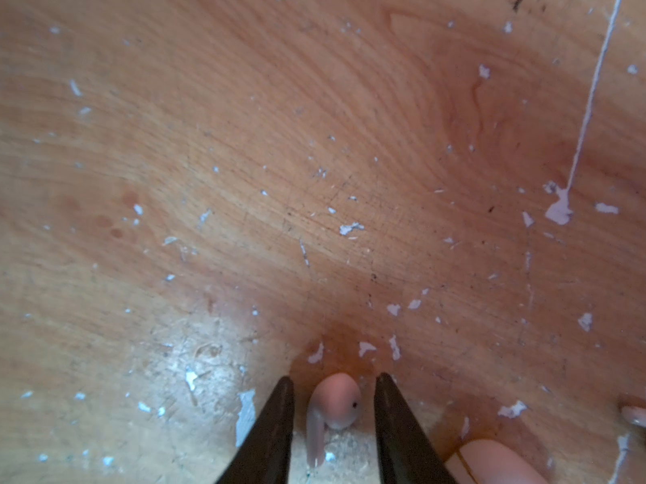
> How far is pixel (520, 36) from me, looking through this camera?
About 99 mm.
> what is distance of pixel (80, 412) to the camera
About 99 mm.
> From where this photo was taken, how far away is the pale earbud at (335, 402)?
About 93 mm.
